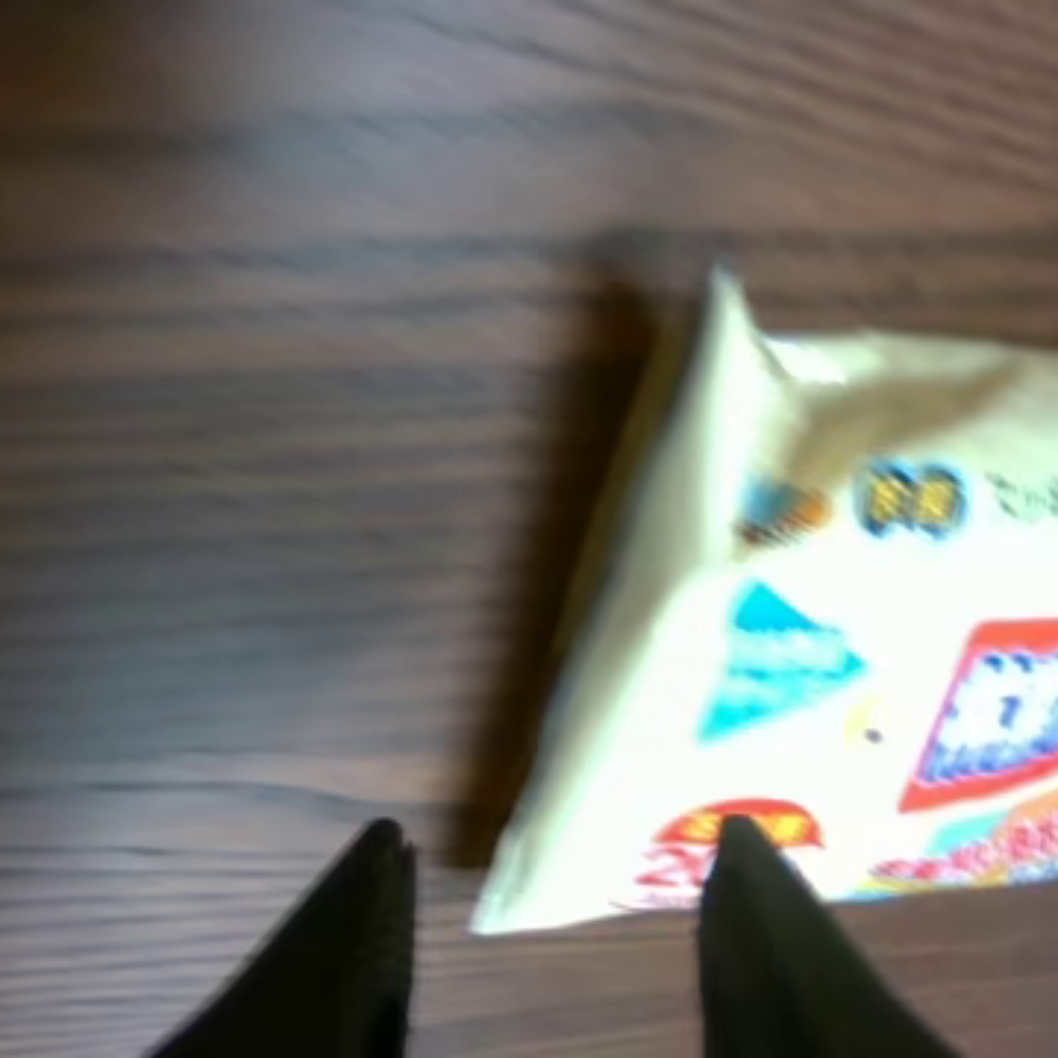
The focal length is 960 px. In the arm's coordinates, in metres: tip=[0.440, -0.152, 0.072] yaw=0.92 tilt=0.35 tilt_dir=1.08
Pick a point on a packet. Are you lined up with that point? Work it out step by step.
Packet: at (965, 539)
Spot straight below the gripper: (382, 557)
Offset right in the picture ≈ 0.087 m
Offset up in the picture ≈ 0.008 m
Picture right, in the arm's axes = (cos(yaw), sin(yaw)) = (cos(0.92), sin(0.92)) = (0.606, 0.796)
Picture up, in the arm's axes = (-sin(yaw), cos(yaw)) = (-0.796, 0.606)
Move = offset right × picture right + offset up × picture up = 0.087 × (0.606, 0.796) + 0.008 × (-0.796, 0.606) = (0.046, 0.074) m
Goal = tip + move = (0.440, -0.152) + (0.046, 0.074) = (0.486, -0.078) m
Length of the move = √(0.046² + 0.074²) = 0.087 m
Lined up (within 0.02 m)? 0.087 ≥ 0.02, so no
